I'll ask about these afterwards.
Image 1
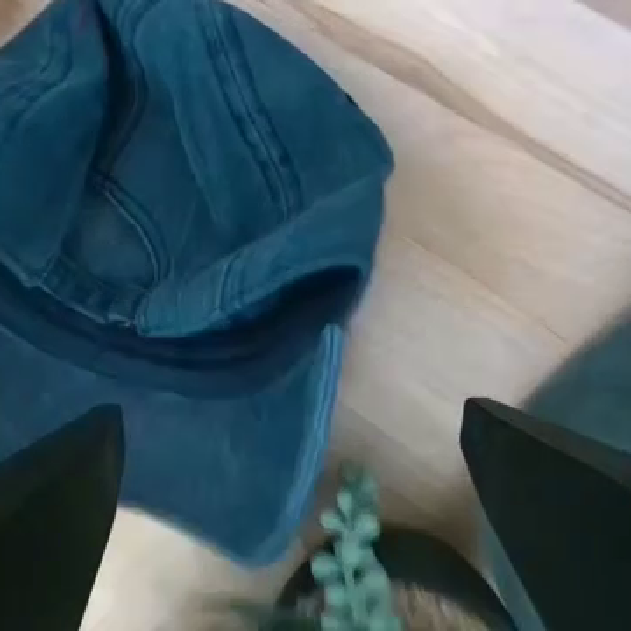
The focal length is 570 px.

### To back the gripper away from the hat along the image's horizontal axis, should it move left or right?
right

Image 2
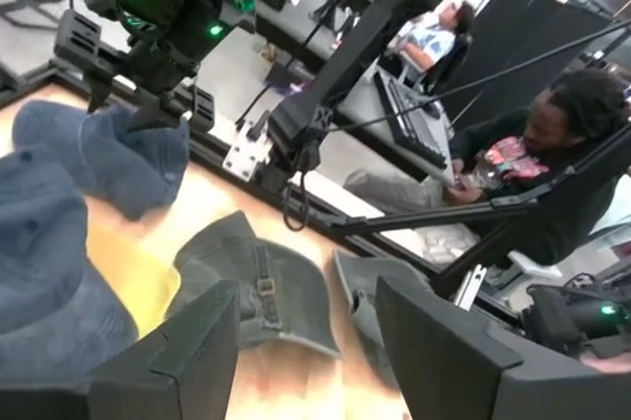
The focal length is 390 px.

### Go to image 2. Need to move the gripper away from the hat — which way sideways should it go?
right

